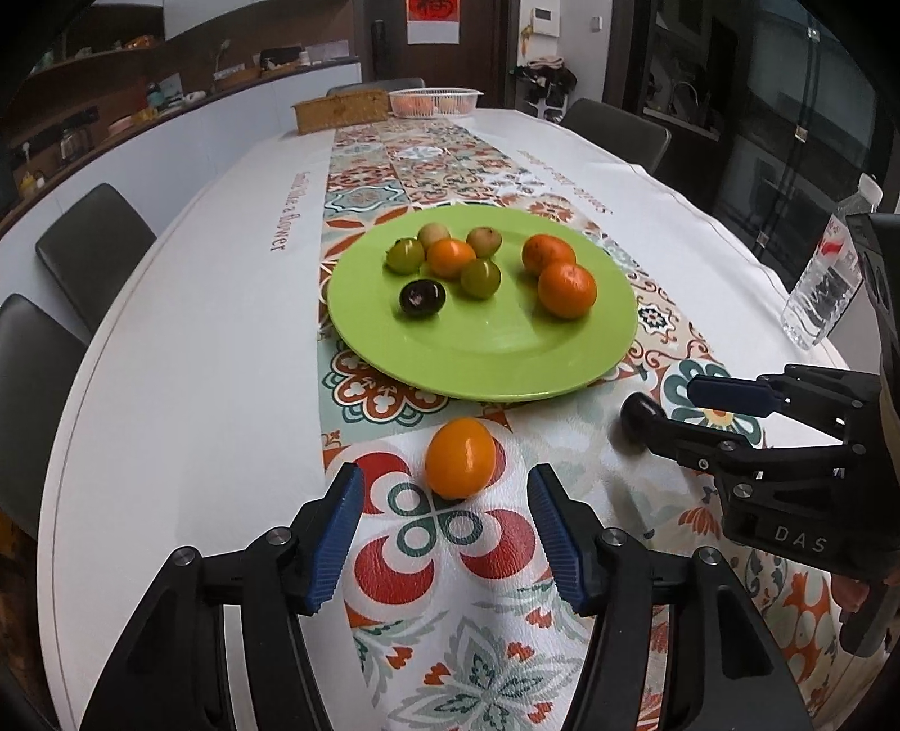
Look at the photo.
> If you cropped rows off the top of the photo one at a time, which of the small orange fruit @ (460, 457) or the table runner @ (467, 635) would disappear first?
The small orange fruit.
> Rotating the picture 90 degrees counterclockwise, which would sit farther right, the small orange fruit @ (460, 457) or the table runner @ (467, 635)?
The table runner.
